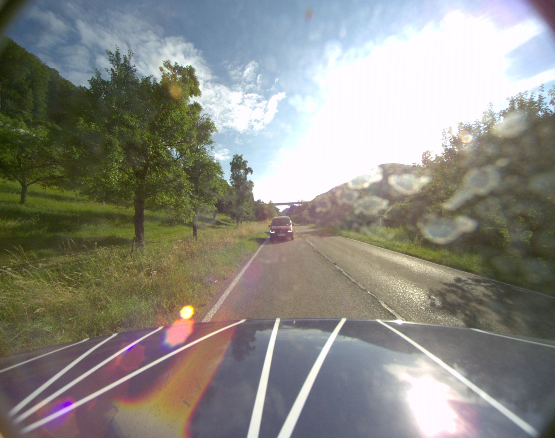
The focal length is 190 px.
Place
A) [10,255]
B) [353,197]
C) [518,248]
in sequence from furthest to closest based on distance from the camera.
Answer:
[353,197] > [518,248] > [10,255]

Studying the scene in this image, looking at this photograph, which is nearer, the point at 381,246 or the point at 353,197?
the point at 381,246

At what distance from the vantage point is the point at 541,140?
5135mm

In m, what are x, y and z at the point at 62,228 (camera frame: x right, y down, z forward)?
(-10.88, 0.40, 9.82)

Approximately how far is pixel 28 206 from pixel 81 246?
816cm

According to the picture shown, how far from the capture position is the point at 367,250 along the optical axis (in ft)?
30.3

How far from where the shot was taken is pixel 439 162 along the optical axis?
8361mm

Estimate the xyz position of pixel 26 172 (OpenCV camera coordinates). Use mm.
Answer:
(-15494, -2992, 11978)

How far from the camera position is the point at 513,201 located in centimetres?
590

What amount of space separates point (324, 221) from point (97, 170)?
32.2 m

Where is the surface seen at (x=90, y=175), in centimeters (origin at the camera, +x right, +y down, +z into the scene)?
(-498, -122, 517)

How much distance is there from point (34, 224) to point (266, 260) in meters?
11.7

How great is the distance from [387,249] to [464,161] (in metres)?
4.56

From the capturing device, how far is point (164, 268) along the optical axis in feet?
19.7

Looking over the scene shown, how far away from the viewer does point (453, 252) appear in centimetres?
1284

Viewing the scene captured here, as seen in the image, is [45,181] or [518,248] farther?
[45,181]

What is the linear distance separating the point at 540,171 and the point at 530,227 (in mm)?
2675

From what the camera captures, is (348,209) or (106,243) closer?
(106,243)

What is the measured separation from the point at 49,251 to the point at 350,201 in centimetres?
2748

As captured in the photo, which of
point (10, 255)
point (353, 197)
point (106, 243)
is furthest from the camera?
point (353, 197)

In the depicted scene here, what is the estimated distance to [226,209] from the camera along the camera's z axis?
3110 cm

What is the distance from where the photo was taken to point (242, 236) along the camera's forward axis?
50.3 feet

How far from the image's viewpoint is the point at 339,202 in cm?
2579
